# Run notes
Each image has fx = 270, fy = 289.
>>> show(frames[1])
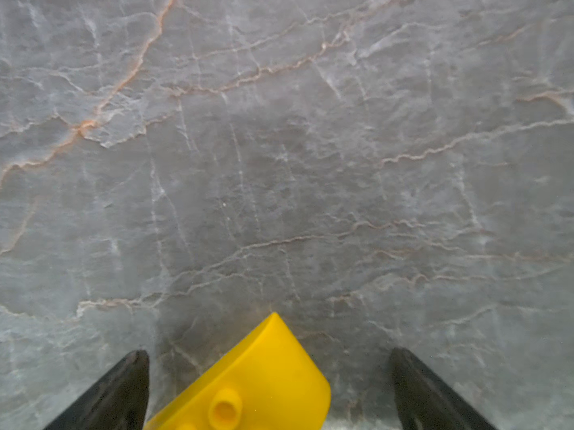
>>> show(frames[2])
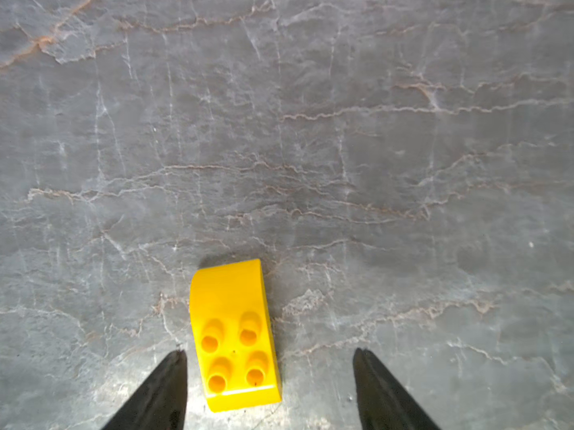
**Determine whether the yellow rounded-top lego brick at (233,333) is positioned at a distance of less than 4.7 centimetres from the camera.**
no

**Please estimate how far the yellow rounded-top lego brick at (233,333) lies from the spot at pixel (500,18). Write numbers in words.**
eighteen centimetres

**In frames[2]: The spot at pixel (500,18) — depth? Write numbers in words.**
thirteen centimetres

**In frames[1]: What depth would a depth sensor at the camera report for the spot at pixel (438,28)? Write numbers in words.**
ten centimetres

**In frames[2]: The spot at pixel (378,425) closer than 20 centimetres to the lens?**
yes

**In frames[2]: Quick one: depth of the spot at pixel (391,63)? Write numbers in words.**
thirteen centimetres

